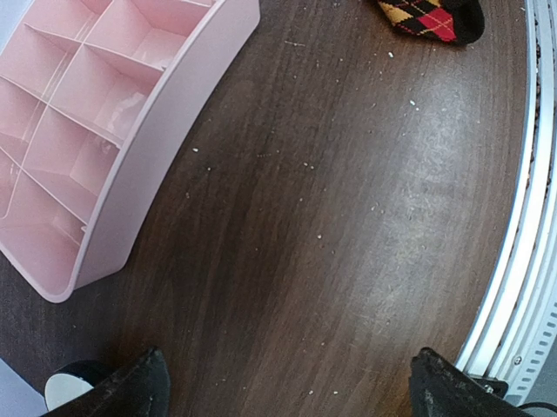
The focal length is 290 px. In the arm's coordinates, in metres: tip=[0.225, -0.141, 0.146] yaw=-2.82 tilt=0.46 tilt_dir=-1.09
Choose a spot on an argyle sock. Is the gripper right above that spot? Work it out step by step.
Argyle sock: at (447, 21)
Spot straight below the gripper: (302, 288)
Offset right in the image ≈ 0.144 m
Offset up in the image ≈ 0.247 m
Image right, in the arm's axes = (cos(yaw), sin(yaw)) = (cos(-2.82), sin(-2.82)) = (-0.949, -0.316)
Image up, in the arm's axes = (-sin(yaw), cos(yaw)) = (0.316, -0.949)
Move = offset right * image right + offset up * image up = 0.144 * (-0.949, -0.316) + 0.247 * (0.316, -0.949) = (-0.059, -0.280) m
Target = tip + move = (0.225, -0.141) + (-0.059, -0.280) = (0.166, -0.421) m
Distance to move = sqrt((-0.059)^2 + (-0.280)^2) = 0.286 m
Lined up (within 0.02 m)? 0.286 >= 0.02, so no
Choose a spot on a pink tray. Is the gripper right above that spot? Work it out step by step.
Pink tray: at (107, 80)
Spot straight below the gripper: (302, 288)
Offset right in the image ≈ -0.184 m
Offset up in the image ≈ 0.188 m
Image right, in the arm's axes = (cos(yaw), sin(yaw)) = (cos(-2.82), sin(-2.82)) = (-0.949, -0.316)
Image up, in the arm's axes = (-sin(yaw), cos(yaw)) = (0.316, -0.949)
Move = offset right * image right + offset up * image up = -0.184 * (-0.949, -0.316) + 0.188 * (0.316, -0.949) = (0.234, -0.120) m
Target = tip + move = (0.225, -0.141) + (0.234, -0.120) = (0.459, -0.261) m
Distance to move = sqrt(0.234^2 + (-0.120)^2) = 0.263 m
Lined up (within 0.02 m)? 0.263 >= 0.02, so no
